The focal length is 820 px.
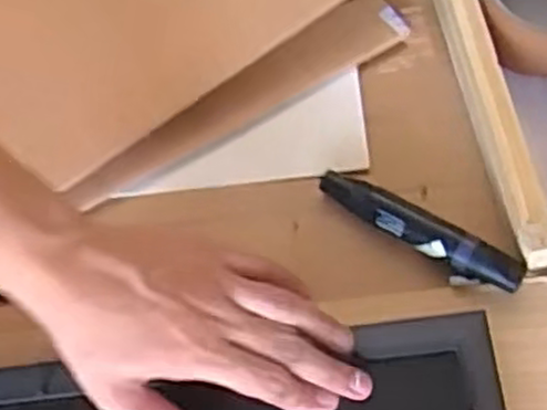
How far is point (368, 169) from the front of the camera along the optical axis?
517 millimetres

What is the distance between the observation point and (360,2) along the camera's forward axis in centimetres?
56.6

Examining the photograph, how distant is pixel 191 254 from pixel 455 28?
23.3 centimetres

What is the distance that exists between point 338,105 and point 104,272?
0.662ft

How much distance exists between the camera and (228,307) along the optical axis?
41.7 cm

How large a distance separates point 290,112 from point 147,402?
0.702ft

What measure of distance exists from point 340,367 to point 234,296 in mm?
70

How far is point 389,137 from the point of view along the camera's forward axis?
0.534m

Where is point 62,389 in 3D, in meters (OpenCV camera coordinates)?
(-0.116, 0.102, 0.451)

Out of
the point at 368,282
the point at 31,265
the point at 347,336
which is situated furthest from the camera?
the point at 368,282

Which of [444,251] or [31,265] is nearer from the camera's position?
[31,265]

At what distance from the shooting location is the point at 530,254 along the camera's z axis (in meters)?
0.459

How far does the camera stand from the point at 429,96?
539mm

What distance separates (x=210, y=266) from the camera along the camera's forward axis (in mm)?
426

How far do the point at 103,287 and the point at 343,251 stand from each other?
160 mm

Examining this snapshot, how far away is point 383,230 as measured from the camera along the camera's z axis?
0.487 m

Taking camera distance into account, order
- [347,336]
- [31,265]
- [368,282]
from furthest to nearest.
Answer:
1. [368,282]
2. [347,336]
3. [31,265]

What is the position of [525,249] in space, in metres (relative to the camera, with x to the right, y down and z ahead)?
(0.142, 0.025, 0.458)

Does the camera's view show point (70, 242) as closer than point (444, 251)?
Yes

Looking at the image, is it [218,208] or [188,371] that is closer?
[188,371]

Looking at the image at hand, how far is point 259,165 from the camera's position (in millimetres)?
528

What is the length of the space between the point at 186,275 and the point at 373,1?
254 mm

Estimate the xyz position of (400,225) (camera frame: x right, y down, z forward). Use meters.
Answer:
(0.075, 0.012, 0.482)
